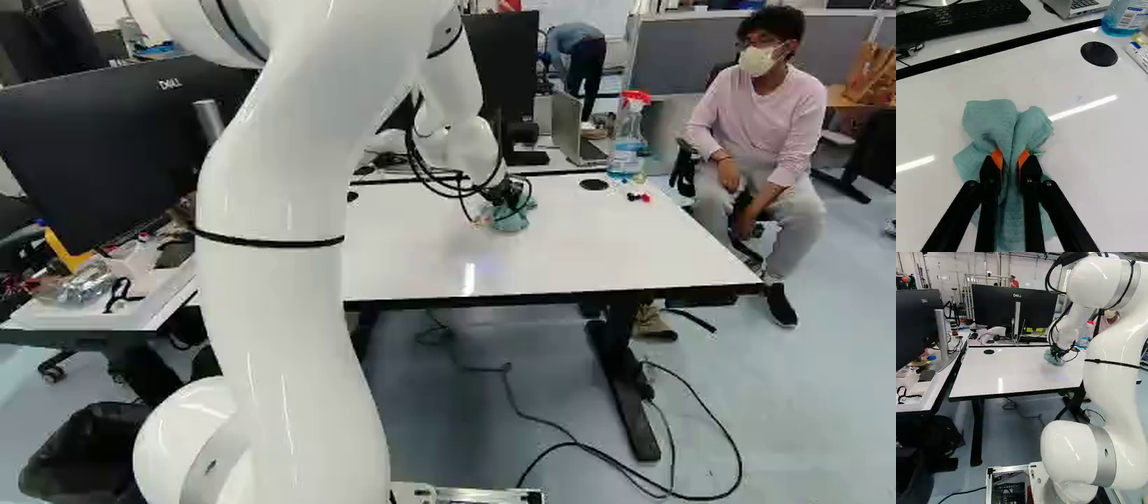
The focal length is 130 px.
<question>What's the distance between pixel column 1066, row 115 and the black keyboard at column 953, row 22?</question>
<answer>Approx. 0.351m</answer>
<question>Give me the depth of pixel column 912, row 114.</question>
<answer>Approx. 0.228m</answer>
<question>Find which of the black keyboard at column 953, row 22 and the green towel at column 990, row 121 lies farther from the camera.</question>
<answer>The black keyboard</answer>
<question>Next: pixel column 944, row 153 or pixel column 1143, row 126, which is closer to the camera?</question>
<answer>Pixel column 944, row 153</answer>
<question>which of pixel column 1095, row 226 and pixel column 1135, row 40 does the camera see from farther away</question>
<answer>Pixel column 1135, row 40</answer>
